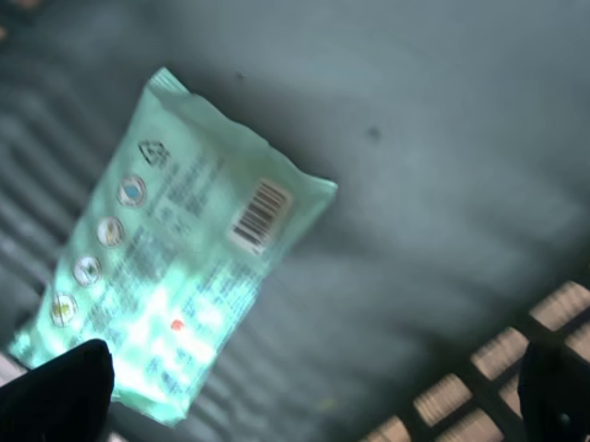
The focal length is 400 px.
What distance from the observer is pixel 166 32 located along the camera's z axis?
0.16 metres

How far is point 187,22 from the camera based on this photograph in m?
0.16

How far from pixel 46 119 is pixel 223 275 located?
9.5cm

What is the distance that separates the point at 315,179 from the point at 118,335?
0.11m

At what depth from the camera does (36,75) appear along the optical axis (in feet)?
0.52

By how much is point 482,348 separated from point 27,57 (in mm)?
240

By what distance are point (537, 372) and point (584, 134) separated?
0.15m

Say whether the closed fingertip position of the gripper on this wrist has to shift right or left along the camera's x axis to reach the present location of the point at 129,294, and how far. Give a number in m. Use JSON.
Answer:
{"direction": "left", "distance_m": 0.070}

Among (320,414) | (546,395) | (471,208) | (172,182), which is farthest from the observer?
(320,414)

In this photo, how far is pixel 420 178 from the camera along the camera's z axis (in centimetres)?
18.1

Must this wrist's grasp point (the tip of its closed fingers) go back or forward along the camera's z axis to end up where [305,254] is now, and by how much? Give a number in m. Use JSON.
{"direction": "forward", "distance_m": 0.091}

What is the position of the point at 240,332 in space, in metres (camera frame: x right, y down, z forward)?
(-0.026, 0.053, 0.192)

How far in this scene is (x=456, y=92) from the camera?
173mm

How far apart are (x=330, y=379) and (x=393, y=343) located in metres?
0.04

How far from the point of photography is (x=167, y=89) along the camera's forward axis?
0.537 feet

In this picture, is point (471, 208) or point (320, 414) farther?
point (320, 414)

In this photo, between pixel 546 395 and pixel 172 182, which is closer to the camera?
pixel 546 395

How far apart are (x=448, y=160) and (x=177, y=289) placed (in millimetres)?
131

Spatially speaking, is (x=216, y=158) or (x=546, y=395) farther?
(x=216, y=158)

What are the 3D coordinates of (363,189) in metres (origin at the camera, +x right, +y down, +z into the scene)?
(0.031, -0.014, 0.181)

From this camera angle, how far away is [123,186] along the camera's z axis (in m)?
0.17

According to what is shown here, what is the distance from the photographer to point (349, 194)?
7.12 inches

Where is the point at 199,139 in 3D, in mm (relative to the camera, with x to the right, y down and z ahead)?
(-39, -33, 164)

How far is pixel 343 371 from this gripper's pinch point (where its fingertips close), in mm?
116

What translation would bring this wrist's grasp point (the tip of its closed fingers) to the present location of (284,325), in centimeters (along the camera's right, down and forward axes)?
(-0.8, 1.7, 9.8)

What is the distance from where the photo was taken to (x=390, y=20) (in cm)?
16.4

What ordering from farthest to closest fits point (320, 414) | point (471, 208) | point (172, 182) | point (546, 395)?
point (320, 414), point (471, 208), point (172, 182), point (546, 395)
